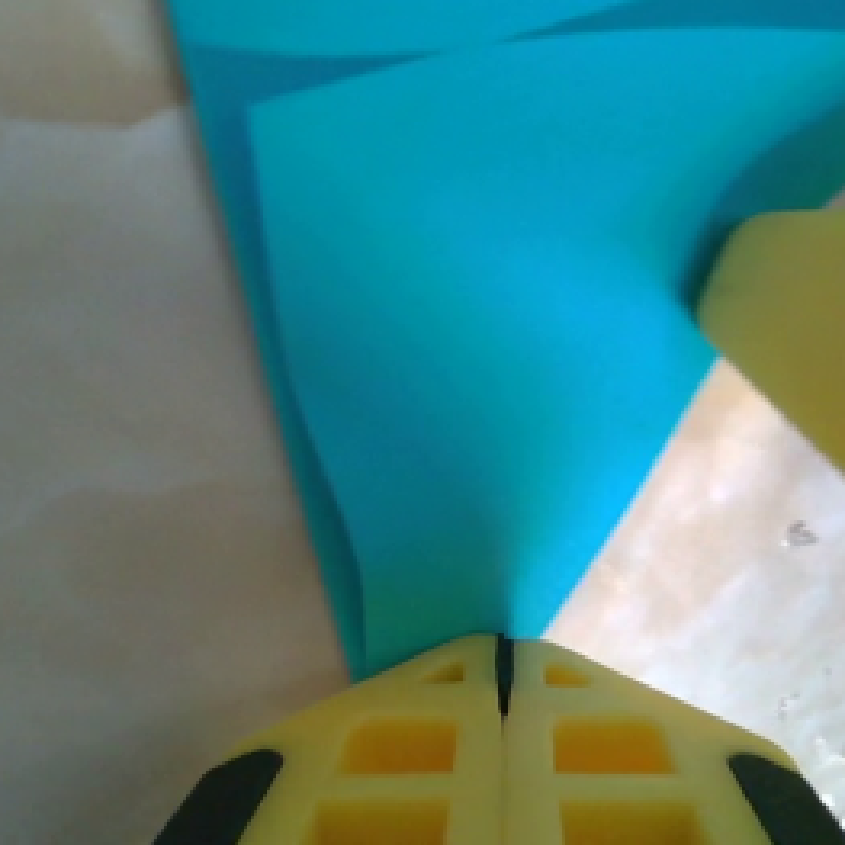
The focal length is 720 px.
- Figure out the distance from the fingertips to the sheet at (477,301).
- 5.1 cm
